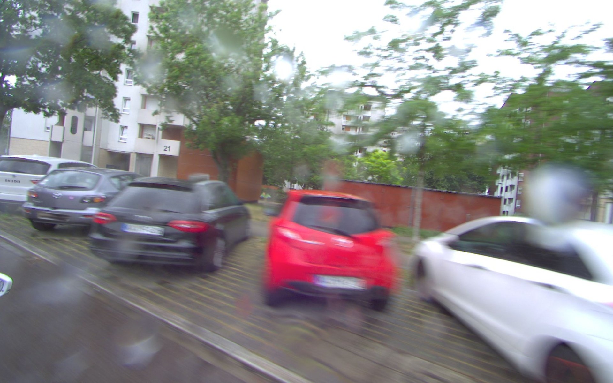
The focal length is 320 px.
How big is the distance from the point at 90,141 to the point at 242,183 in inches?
772

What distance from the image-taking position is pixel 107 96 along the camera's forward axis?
13.9m

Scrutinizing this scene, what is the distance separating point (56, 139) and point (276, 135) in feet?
79.9

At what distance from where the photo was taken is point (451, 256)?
4159 millimetres

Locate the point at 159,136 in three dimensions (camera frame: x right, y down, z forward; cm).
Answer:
(-1334, -551, 2839)

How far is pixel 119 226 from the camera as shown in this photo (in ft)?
13.9

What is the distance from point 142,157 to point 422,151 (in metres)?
28.7

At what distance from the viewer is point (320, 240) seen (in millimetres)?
3623

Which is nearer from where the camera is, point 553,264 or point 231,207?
point 553,264

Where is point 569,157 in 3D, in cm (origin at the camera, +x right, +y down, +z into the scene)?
(745, -116, 898)

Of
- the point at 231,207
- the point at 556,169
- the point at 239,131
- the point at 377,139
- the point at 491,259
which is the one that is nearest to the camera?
the point at 491,259

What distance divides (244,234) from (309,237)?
429cm

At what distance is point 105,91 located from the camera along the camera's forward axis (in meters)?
13.7

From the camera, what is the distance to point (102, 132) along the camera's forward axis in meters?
29.4

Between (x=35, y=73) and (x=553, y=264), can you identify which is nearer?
(x=553, y=264)

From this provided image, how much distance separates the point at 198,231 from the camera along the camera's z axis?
443 centimetres

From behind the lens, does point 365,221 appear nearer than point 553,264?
No

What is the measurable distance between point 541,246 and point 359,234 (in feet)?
5.68

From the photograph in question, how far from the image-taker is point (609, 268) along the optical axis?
2.25 m

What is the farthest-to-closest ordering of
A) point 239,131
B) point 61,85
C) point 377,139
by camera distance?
point 61,85
point 239,131
point 377,139

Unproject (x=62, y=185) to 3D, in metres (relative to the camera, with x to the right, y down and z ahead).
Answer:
(-4.95, -0.27, 6.34)

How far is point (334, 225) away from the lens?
369 cm

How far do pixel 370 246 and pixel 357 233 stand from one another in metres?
0.21
